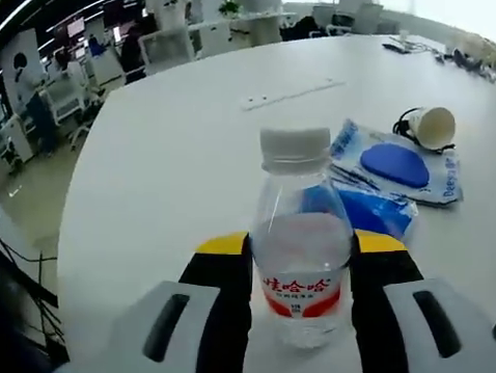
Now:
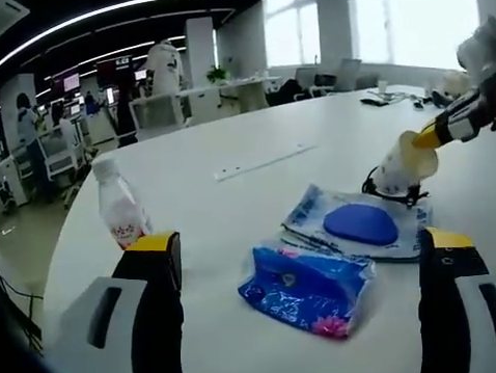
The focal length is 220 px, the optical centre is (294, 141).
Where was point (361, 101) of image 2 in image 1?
[383, 45]
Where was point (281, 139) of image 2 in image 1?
[307, 73]
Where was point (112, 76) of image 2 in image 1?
[119, 15]
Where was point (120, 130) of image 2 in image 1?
[127, 67]
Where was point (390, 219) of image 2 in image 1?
[422, 163]
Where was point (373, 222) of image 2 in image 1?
[406, 164]
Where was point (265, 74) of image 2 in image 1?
[279, 9]
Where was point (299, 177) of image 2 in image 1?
[330, 110]
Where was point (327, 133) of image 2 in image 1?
[352, 71]
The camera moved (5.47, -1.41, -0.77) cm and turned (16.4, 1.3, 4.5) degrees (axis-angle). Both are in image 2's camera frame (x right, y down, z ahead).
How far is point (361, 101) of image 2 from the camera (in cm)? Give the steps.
In image 1: (383, 45)
Lens distortion: too large to triangulate
Depth ≈ 116.2 cm
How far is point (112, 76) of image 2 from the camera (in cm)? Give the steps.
In image 1: (119, 15)
Lens distortion: too large to triangulate
Depth ≈ 222.5 cm
